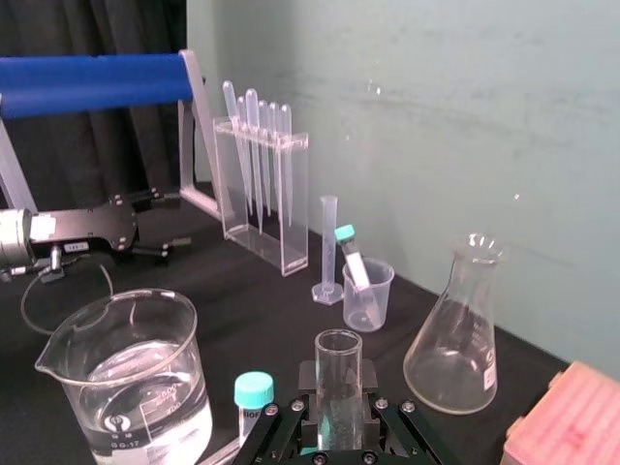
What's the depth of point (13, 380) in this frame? Around 14.7 inches.
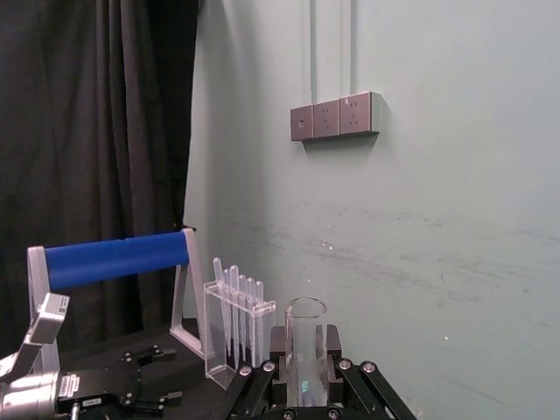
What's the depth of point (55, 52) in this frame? Around 42.1 inches.
